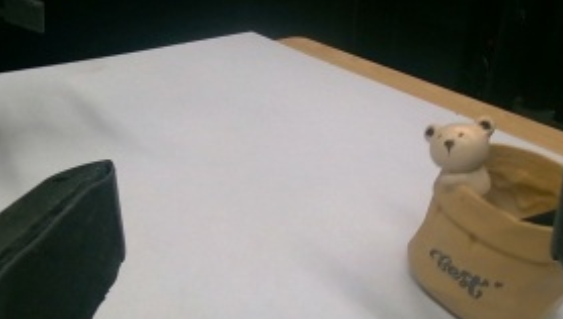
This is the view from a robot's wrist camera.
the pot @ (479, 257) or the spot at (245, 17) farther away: spot at (245, 17)
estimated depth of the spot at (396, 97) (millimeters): 499
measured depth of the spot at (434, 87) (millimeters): 584
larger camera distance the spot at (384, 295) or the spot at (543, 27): spot at (543, 27)
